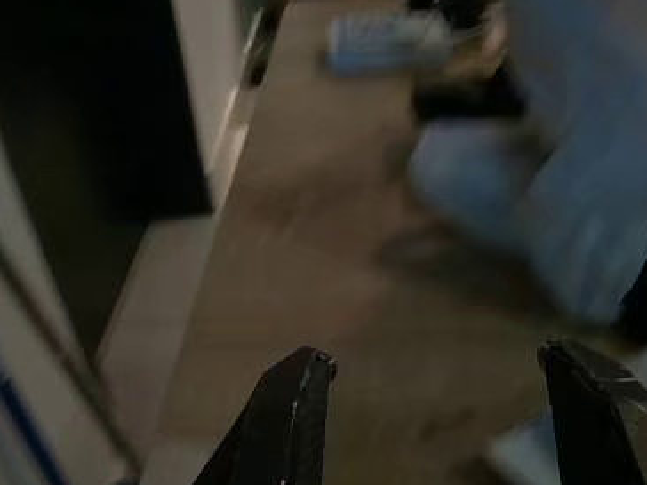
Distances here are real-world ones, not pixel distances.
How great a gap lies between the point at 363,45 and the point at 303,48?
66 mm

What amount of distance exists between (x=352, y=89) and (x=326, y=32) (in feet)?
0.392

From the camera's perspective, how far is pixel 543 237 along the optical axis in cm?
26.5

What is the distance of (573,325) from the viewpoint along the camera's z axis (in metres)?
0.264

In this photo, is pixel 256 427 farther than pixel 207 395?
No

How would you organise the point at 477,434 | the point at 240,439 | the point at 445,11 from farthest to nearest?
1. the point at 445,11
2. the point at 477,434
3. the point at 240,439

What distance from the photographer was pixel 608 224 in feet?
0.812

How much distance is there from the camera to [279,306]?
0.294m

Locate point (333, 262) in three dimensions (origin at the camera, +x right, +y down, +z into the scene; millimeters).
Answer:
(5, 8, 317)

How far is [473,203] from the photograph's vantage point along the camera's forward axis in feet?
1.028

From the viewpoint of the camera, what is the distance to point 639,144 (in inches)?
9.13

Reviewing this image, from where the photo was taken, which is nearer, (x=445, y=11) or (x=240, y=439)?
(x=240, y=439)

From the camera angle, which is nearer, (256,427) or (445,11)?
(256,427)

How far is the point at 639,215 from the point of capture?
244 mm

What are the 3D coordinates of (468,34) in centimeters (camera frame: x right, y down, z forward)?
(10.6, -15.1, 52.7)

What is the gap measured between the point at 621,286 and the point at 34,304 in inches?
24.52

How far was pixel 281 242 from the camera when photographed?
1.093ft

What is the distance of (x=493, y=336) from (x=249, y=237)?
0.128 metres

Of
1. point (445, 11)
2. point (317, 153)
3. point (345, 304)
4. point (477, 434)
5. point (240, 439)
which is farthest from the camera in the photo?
point (445, 11)

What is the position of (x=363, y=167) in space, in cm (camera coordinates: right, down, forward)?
(2.2, -3.9, 38.6)

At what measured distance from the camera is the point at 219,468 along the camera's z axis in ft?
0.260

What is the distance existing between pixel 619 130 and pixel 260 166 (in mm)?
210

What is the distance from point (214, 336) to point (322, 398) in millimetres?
190
